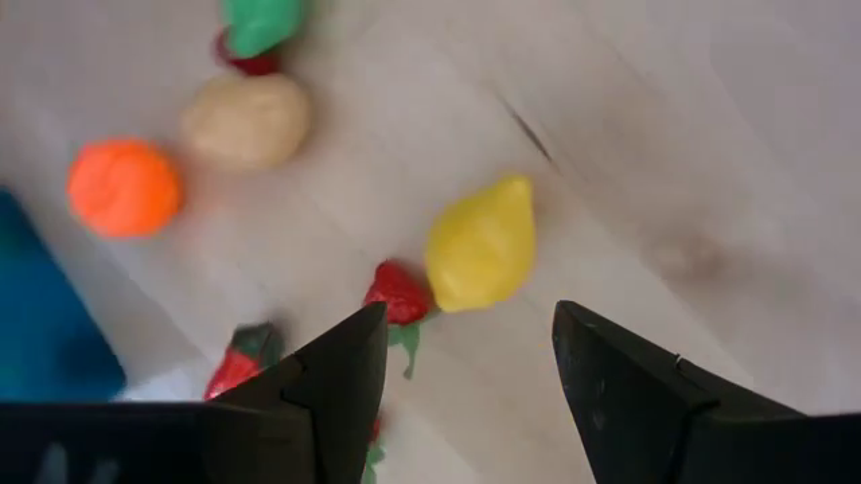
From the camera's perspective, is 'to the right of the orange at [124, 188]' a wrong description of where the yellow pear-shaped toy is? no
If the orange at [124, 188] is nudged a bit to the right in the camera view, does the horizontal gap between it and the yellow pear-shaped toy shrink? yes
